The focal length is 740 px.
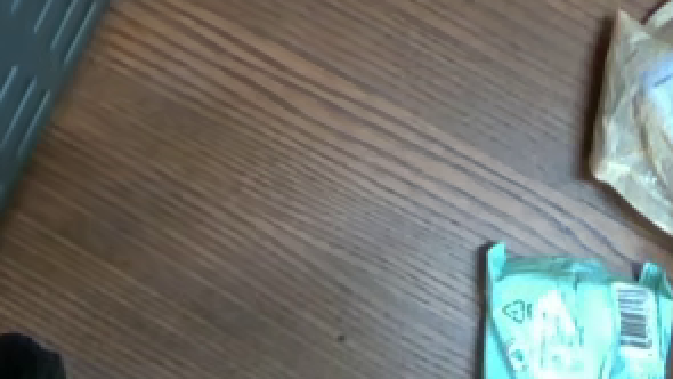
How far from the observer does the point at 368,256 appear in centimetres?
31.7

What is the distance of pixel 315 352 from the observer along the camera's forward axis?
313 mm

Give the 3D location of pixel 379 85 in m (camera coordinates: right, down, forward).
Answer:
(0.019, -0.046, 0.324)

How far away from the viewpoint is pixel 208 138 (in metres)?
0.32

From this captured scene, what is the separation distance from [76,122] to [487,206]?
0.18 m

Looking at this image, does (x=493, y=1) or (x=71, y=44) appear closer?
(x=71, y=44)

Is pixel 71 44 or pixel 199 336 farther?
pixel 199 336

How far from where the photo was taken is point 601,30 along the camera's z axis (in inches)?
12.90

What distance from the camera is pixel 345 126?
322 mm

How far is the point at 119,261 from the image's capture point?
316 millimetres

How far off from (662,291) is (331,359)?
0.456 feet

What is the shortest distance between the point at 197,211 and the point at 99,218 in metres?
0.04

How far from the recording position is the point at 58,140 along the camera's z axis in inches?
12.59

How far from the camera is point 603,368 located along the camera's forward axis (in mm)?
290

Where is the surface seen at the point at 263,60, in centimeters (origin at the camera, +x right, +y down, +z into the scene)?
(-3.1, -5.6, 32.4)

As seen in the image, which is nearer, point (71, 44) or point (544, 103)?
point (71, 44)

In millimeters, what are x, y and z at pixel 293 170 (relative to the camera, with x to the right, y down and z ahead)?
(-18, -9, 320)

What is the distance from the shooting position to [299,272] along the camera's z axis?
0.32m

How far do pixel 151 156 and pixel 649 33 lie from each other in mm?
223

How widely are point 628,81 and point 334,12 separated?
0.428 ft

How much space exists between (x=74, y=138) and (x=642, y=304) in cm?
24.4
